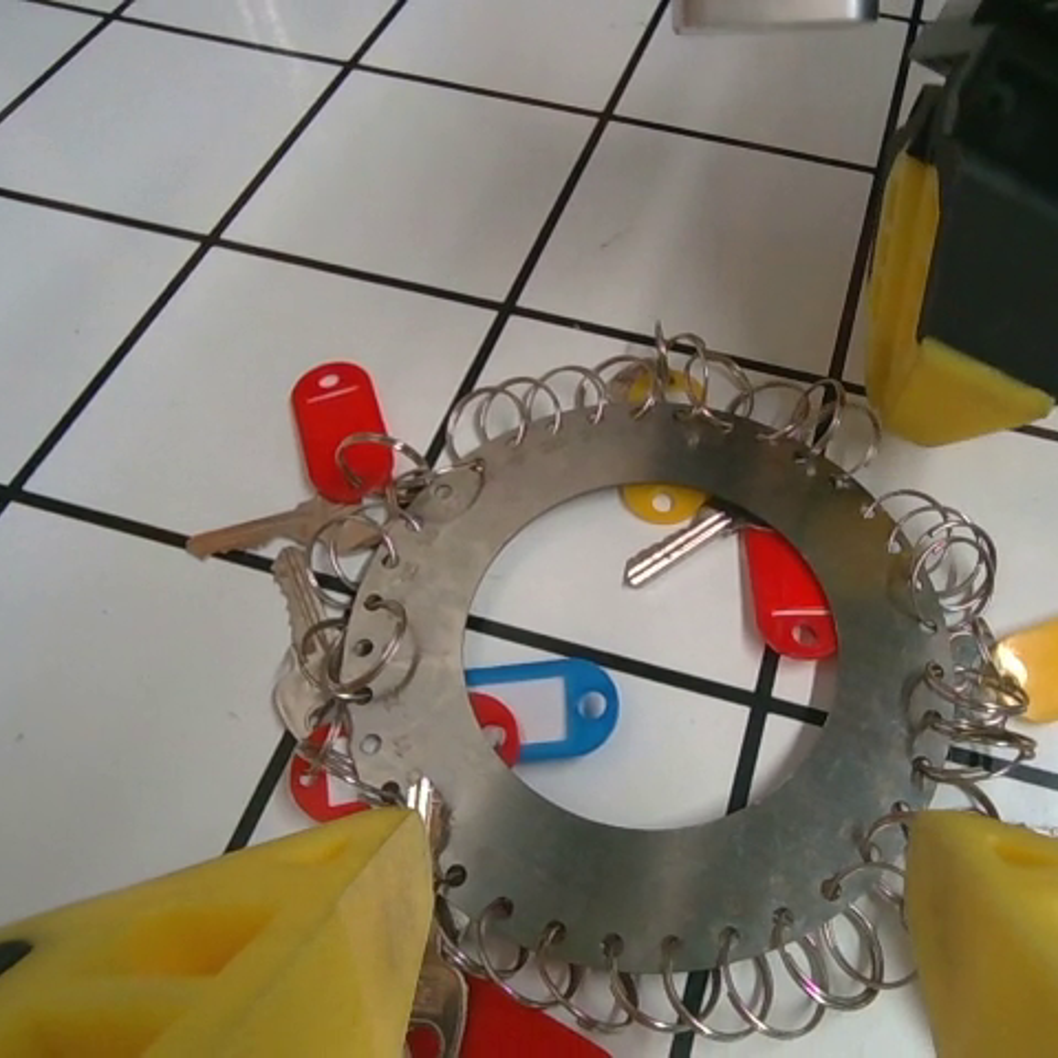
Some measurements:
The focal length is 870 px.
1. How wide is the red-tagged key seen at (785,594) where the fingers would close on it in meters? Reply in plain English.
The span of the red-tagged key seen at (785,594) from edge to edge is 0.017 m.
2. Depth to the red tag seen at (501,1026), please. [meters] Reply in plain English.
The depth of the red tag seen at (501,1026) is 0.164 m.
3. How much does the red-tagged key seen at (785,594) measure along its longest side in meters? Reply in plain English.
Physically, the red-tagged key seen at (785,594) is about 0.034 m in length.
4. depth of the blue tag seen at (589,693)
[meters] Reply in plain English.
Measured from the camera, the blue tag seen at (589,693) is 0.199 m away.
